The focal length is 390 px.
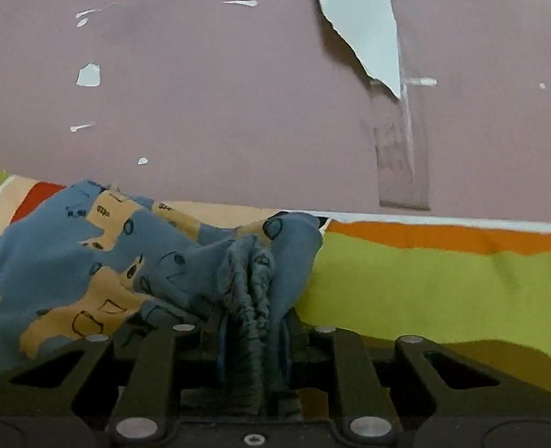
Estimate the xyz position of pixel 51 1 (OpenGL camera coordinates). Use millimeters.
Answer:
(-218, 220, -304)

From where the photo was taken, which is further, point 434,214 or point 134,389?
point 434,214

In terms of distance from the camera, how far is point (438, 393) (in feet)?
0.216

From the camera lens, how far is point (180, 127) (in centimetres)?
34.2

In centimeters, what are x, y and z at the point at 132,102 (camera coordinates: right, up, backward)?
(-13.0, 11.1, -33.8)

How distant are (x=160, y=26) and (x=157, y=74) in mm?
44

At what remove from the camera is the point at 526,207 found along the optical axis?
1.080 feet

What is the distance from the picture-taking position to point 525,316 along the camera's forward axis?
0.615ft

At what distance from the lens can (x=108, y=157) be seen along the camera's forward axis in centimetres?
36.4

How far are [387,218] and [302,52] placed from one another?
0.159 m

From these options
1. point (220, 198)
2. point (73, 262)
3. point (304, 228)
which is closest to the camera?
point (304, 228)

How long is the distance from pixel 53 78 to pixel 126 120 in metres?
0.098

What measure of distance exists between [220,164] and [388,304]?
20.2 centimetres

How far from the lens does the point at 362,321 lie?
20.6 cm

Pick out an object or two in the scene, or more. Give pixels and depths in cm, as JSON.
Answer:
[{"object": "pants", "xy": [80, 271], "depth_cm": 19.2}]

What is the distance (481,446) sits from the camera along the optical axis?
48 millimetres

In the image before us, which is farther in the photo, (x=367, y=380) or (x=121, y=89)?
(x=121, y=89)

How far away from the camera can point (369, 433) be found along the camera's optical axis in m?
0.054
